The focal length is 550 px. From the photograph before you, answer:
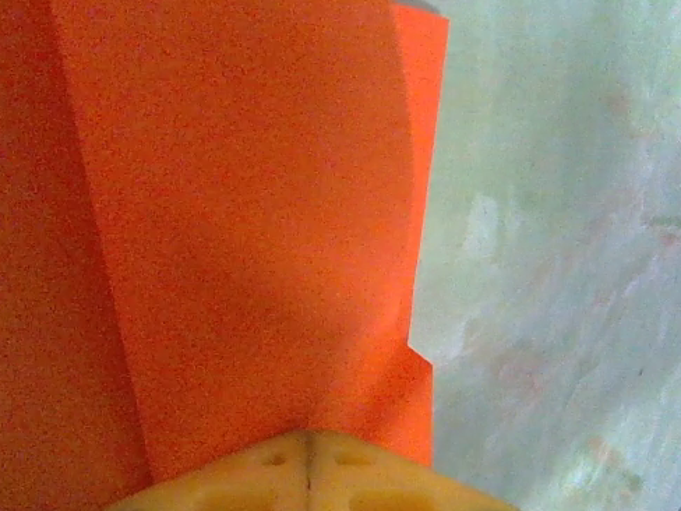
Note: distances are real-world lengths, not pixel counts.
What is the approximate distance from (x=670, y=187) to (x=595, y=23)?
111 mm

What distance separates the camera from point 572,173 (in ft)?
0.489

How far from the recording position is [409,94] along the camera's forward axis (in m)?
0.087

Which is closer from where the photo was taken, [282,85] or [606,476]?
[282,85]

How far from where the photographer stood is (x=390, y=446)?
101 mm

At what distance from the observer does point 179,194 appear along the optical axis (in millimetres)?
62

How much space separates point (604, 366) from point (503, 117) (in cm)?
14.2

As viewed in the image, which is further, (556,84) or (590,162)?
(590,162)

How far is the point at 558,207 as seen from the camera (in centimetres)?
14.8

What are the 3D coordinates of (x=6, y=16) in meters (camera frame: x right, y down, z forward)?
(-0.031, -0.022, 0.048)

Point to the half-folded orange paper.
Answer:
[233, 171]

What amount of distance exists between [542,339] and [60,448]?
0.446 ft

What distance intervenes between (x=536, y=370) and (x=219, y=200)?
5.12 inches

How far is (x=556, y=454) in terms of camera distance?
200 millimetres

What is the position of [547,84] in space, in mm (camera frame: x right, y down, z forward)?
(47, -39, 127)

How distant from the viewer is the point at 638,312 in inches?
9.18

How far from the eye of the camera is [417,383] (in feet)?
0.350

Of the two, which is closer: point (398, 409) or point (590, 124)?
point (398, 409)
